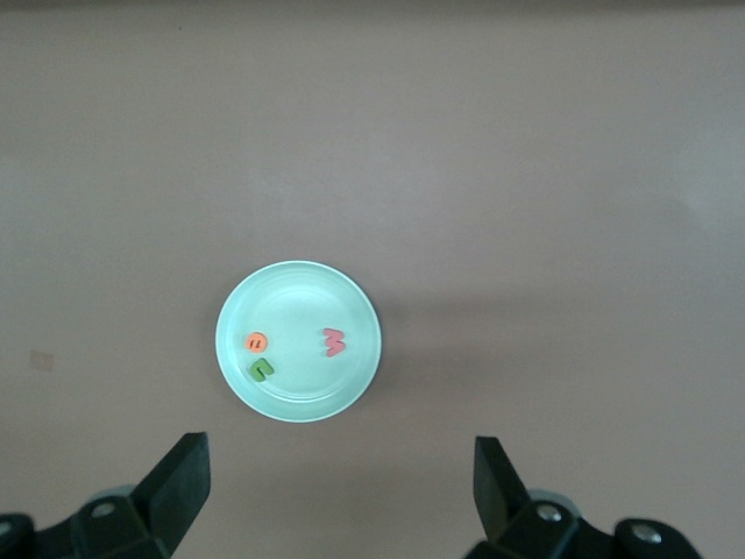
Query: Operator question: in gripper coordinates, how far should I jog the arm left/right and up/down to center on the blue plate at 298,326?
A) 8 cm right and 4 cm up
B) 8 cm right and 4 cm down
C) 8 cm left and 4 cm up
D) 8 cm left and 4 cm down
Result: D)
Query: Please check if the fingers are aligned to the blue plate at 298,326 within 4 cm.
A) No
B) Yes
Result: A)
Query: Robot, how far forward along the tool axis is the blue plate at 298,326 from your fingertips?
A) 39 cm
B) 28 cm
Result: A)
